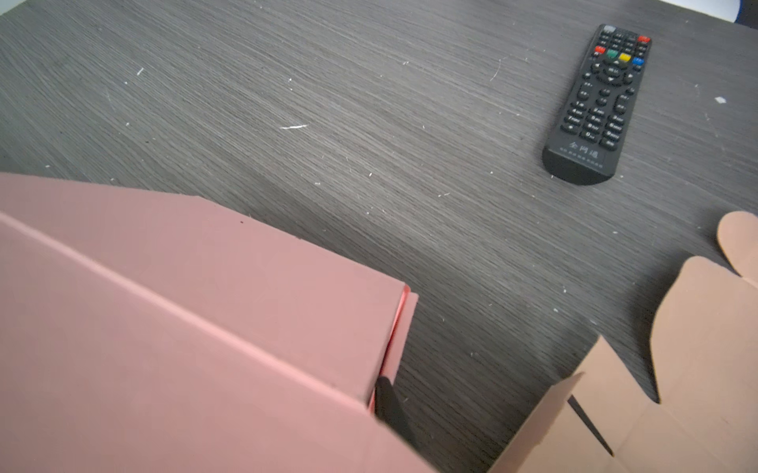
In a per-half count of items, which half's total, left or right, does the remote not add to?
left
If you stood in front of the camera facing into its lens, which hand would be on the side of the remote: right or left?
left
